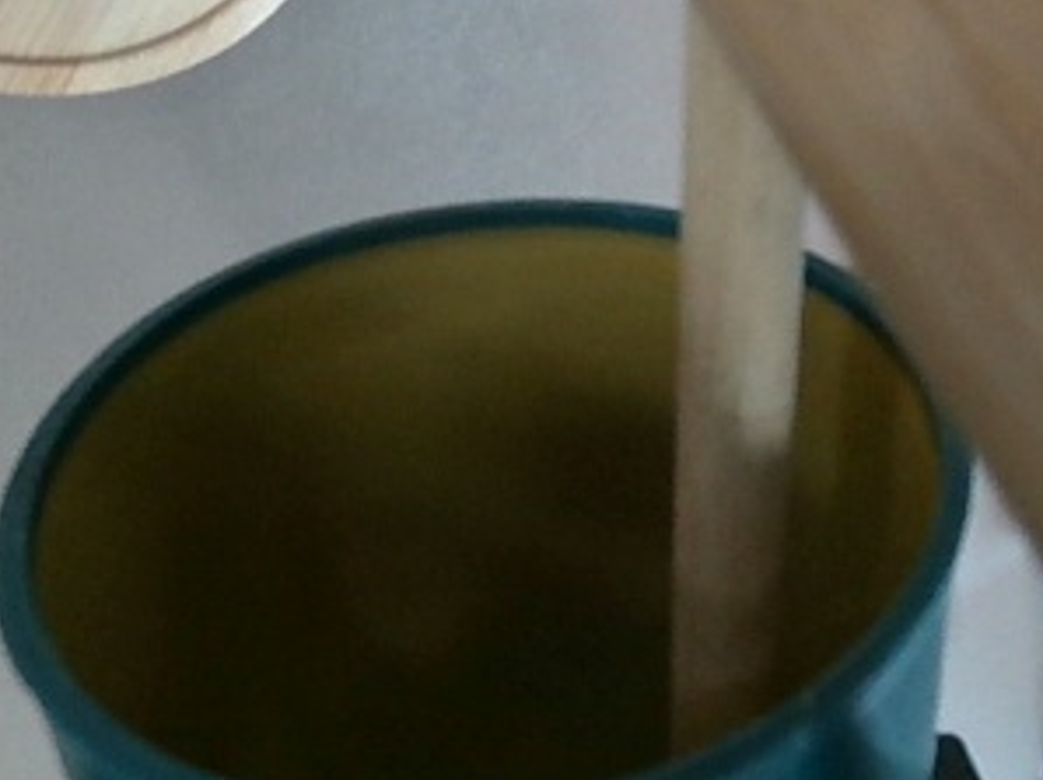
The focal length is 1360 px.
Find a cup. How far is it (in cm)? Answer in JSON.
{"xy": [330, 540], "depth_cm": 15.2}
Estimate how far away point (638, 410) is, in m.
0.147
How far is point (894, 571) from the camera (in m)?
0.118
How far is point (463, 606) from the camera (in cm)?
16.3
